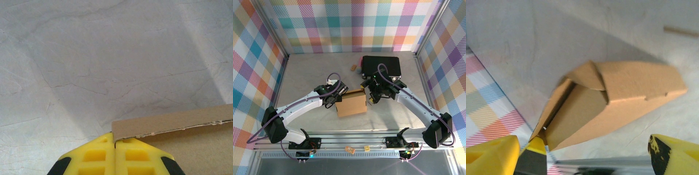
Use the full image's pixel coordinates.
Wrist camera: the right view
- What's the range from the camera to the paper box seen at (622, 91)? No need to be exact. Don't use digits.
- thirteen centimetres
- what is distance of the surface at (583, 17) to the camera
No need to be exact. Don't use digits.
- twenty-five centimetres
- Is it the case that the surface at (534, 55) is closer to the camera than the surface at (590, 164)? True or false?
- true
